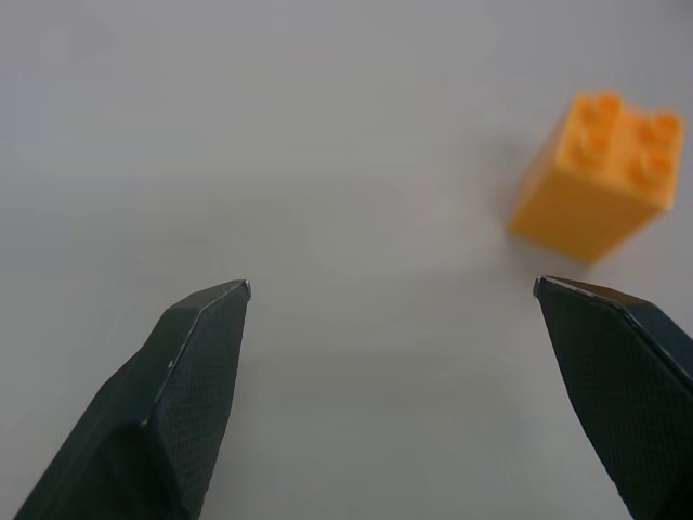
Input: Which is farther out, the point at (79,438) or the orange-yellow cube at (600,189)?
Output: the orange-yellow cube at (600,189)
Input: Which is farther out, the point at (622,194) or the point at (562,300)?
Output: the point at (622,194)
Input: Which is farther out, the point at (659,155) or the point at (667,423)?
Output: the point at (659,155)
Input: What's the depth of the point at (175,350) in this frame? In cm, please.
Output: 6.4 cm
Input: Please estimate how far the point at (667,423) lies from the orange-yellow cube at (600,189). In cm, please.
Output: 6.9 cm
Input: Estimate, in the real 3D scene, the distance from the point at (638,456) to the point at (79,438). In cm, please.
Output: 8.1 cm
